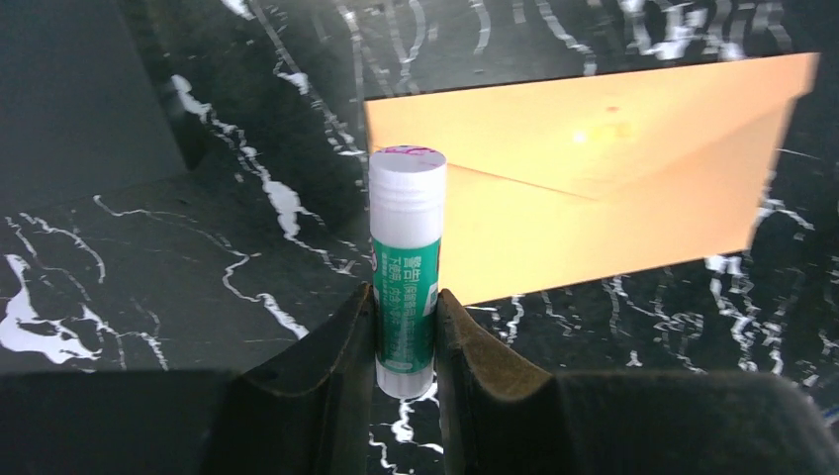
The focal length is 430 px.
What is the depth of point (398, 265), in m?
0.113
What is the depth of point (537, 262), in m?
0.228
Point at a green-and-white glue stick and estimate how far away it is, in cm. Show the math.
Position in the image: (406, 257)
Edges: (374, 273), (438, 273)
Apparent size = 438 - 374 = 64 px
True size ≈ 1.8 cm
Depth = focal length · true size / apparent size = 430 · 1.8 / 64 = 12.1 cm
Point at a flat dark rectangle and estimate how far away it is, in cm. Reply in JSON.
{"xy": [79, 89], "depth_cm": 13.2}
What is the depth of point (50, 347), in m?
0.193
